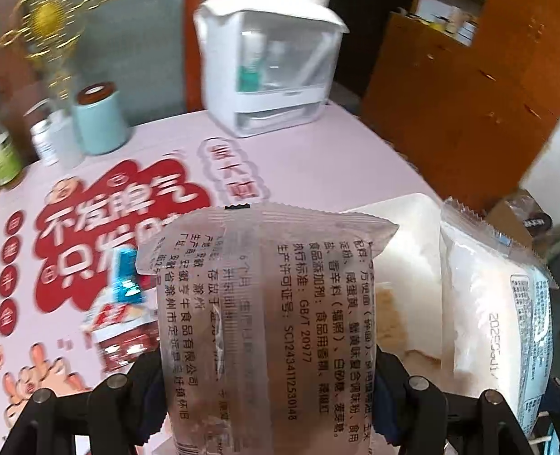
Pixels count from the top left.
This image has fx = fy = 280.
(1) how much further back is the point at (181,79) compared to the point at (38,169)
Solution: around 13.7 cm
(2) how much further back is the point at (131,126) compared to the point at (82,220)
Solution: around 22.4 cm
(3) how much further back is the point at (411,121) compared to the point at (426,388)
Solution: around 172.2 cm
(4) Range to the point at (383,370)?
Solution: around 7.7 cm
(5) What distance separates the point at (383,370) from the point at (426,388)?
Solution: around 1.7 cm
